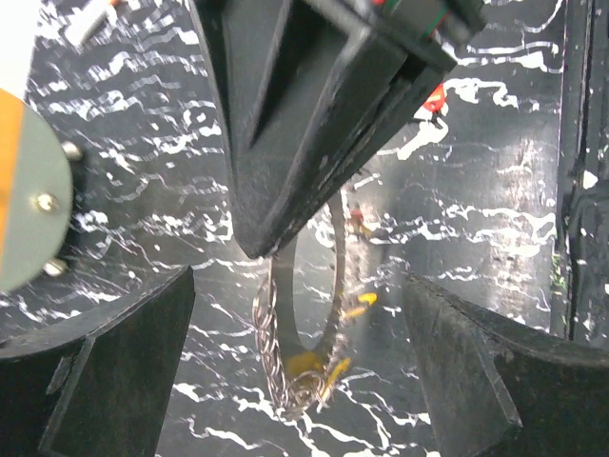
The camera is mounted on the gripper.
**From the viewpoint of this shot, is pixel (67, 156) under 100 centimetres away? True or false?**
true

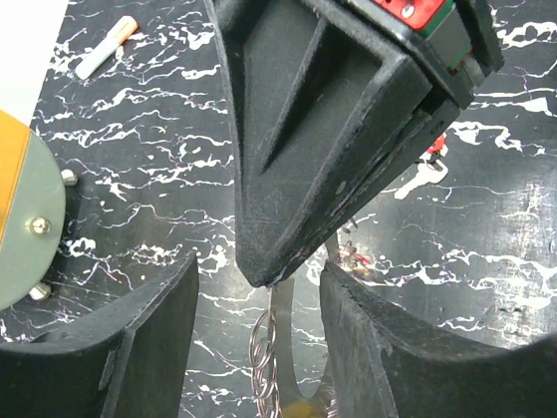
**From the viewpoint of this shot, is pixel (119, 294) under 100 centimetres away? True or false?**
true

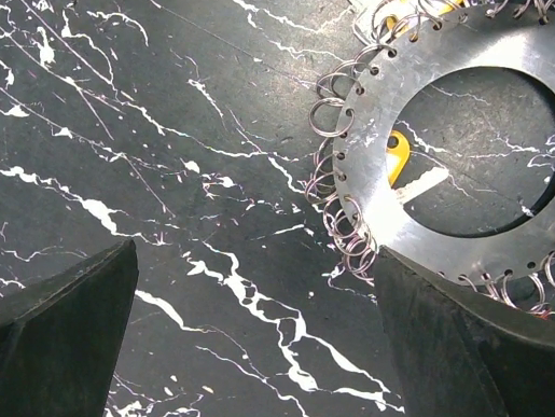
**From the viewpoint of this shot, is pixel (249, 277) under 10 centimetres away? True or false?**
false

